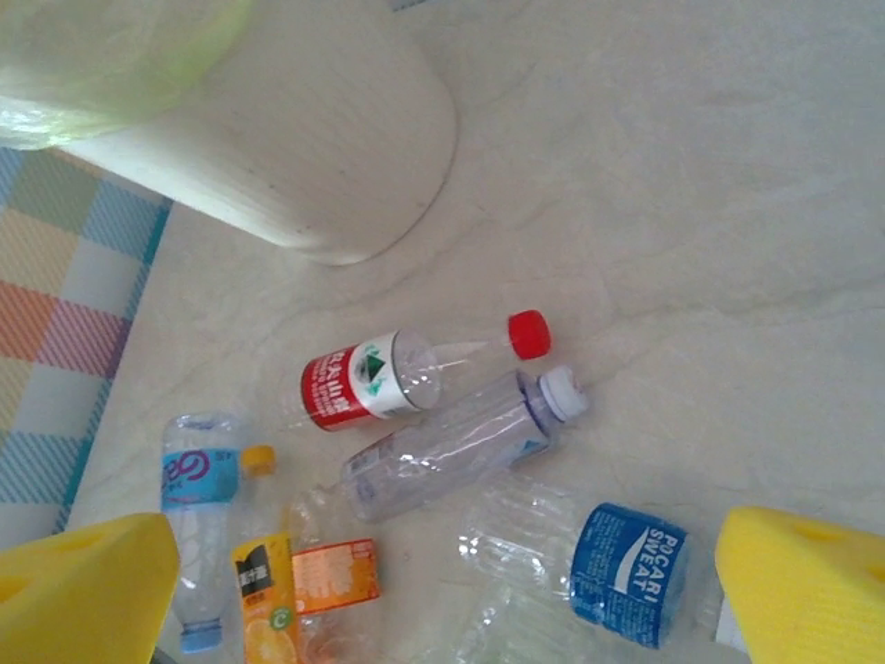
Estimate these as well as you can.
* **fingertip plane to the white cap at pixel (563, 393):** 0.214 meters
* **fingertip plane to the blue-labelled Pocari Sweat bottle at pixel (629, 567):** 0.119 meters
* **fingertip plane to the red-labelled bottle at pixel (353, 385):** 0.272 meters
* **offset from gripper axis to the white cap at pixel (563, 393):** 0.075 meters to the right and 0.107 meters down
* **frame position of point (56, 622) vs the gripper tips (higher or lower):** lower
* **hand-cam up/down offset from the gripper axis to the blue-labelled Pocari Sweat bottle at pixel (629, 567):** 0.147 meters down
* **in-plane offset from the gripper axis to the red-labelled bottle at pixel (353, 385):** 0.063 meters to the left and 0.137 meters down
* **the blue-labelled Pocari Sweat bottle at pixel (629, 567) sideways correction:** 0.093 meters to the right
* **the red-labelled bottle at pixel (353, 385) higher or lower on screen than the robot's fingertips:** higher
